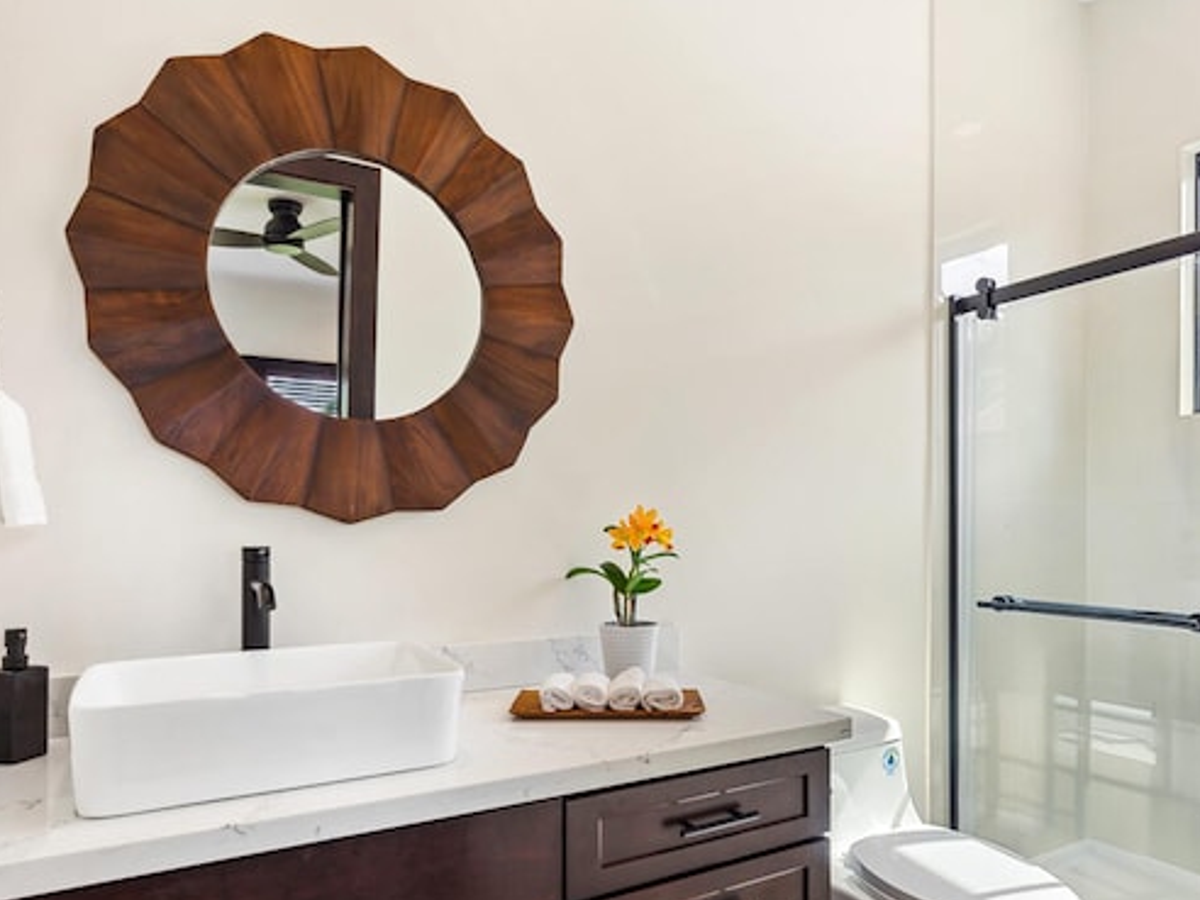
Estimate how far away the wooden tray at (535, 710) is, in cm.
148.5
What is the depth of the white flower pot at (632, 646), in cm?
170.9
